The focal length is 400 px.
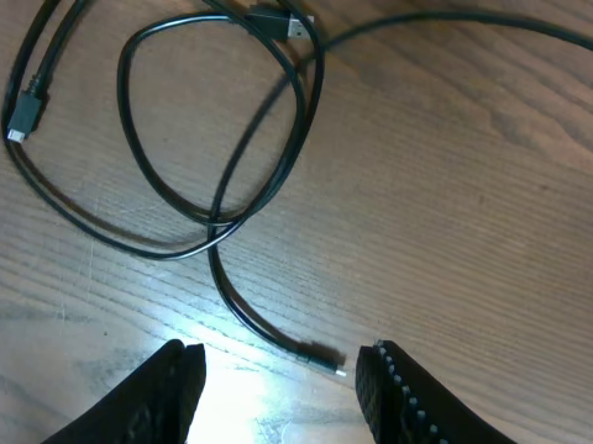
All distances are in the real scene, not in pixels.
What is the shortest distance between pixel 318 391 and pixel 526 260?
15.1 centimetres

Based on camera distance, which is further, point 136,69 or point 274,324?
point 274,324

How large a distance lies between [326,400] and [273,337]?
0.055 metres

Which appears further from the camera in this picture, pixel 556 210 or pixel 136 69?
pixel 556 210

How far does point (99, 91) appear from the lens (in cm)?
21.0

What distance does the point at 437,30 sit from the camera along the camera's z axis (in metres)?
0.219

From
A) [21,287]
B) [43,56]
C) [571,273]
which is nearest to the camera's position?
[43,56]

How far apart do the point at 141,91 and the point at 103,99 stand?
21 millimetres

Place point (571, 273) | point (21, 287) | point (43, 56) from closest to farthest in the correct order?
point (43, 56) → point (21, 287) → point (571, 273)

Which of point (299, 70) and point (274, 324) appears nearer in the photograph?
point (299, 70)

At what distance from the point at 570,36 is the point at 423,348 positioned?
0.647 ft

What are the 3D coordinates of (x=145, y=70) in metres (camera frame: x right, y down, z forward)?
(-0.081, -0.081, 0.210)

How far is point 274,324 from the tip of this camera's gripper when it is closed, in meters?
0.149

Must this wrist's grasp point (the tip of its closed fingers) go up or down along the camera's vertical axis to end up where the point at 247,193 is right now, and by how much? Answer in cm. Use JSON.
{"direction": "up", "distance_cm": 5.0}

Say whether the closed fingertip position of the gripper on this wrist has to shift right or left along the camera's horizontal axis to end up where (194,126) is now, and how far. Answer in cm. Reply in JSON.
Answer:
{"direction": "left", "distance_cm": 5.2}

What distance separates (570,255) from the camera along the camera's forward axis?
24.8 centimetres

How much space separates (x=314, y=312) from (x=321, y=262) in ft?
0.104

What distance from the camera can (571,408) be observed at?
268mm

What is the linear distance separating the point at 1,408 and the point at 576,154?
37.7 centimetres

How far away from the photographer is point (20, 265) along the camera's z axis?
223 millimetres

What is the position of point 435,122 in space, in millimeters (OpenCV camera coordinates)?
(78, -56, 227)

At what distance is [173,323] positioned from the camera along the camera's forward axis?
236 mm

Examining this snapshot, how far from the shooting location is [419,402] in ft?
0.221

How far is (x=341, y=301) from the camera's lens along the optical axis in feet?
0.794

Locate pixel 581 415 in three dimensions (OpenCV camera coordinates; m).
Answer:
(0.188, 0.128, 0.269)

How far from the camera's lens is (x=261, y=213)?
0.751 feet

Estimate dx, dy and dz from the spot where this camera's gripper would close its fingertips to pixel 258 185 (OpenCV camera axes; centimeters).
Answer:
(-1.7, -5.4, 13.1)
